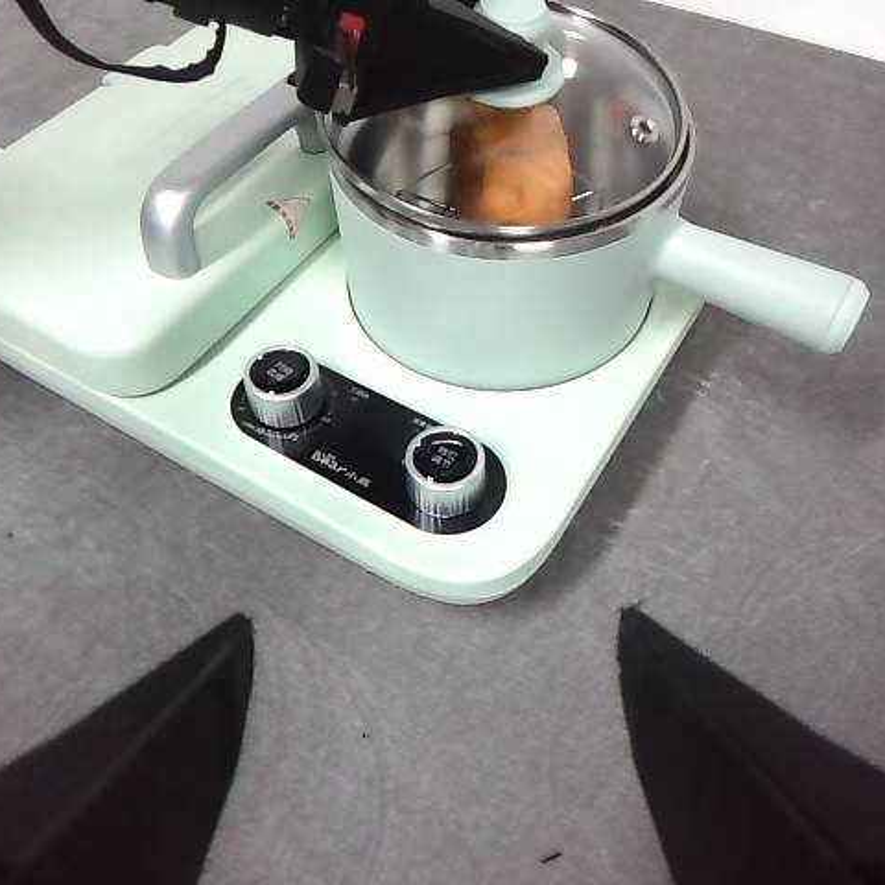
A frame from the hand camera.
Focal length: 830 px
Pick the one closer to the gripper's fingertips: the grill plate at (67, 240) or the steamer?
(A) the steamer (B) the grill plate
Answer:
(A)
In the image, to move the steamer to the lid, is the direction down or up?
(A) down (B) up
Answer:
(B)
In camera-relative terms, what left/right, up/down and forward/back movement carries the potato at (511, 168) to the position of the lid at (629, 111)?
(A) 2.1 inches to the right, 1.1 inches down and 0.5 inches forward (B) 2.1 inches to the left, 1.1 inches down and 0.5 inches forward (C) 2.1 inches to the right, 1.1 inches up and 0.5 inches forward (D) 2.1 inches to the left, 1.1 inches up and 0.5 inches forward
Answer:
(C)
